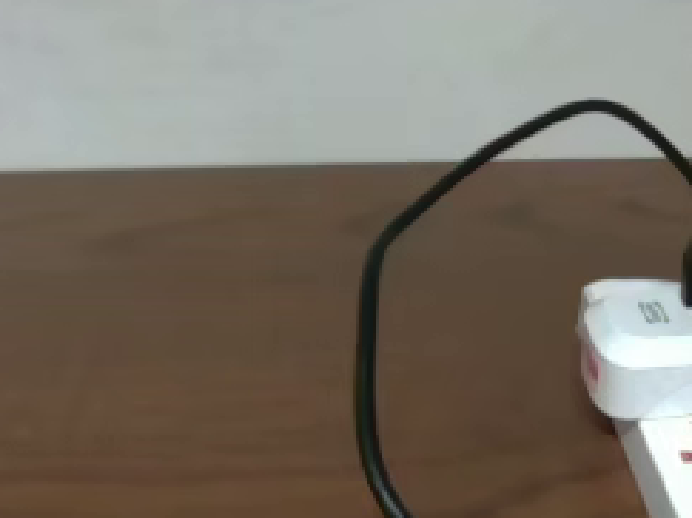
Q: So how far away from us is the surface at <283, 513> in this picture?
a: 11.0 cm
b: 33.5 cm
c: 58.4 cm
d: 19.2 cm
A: b: 33.5 cm
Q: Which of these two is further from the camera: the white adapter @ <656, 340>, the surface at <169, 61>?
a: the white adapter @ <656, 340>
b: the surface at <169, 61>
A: b: the surface at <169, 61>
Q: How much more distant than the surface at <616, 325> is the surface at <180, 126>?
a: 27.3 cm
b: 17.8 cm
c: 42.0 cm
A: a: 27.3 cm
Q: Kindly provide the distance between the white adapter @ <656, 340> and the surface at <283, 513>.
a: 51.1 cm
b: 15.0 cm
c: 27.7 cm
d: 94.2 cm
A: b: 15.0 cm
